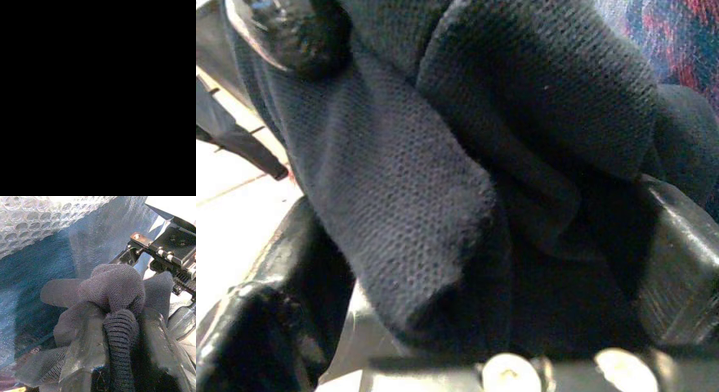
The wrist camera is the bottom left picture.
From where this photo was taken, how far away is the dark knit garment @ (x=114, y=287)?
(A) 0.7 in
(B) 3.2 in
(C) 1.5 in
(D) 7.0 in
B
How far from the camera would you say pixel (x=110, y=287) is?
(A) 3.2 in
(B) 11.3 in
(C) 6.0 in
A
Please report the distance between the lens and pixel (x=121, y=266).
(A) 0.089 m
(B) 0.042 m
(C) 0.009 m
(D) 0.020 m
A
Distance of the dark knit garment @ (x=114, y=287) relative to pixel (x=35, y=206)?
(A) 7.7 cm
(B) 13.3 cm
A
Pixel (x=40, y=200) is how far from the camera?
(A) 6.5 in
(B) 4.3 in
B
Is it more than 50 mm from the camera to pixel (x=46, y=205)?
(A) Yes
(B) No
A
